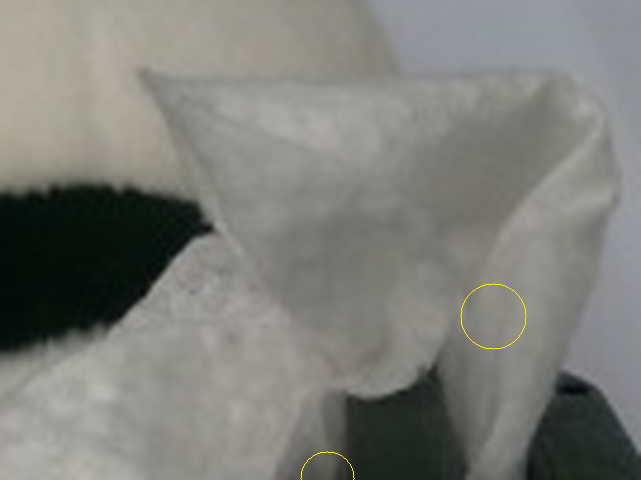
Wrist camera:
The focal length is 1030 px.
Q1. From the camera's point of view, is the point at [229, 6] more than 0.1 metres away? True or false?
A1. True

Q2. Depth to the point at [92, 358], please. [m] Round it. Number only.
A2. 0.12

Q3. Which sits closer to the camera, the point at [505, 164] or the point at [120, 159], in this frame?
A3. point at [505, 164]

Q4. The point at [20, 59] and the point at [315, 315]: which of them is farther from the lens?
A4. point at [20, 59]

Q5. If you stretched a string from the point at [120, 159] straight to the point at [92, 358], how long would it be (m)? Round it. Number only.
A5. 0.04

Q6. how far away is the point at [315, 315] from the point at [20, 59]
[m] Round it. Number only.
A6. 0.06

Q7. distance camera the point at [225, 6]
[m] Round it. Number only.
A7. 0.17

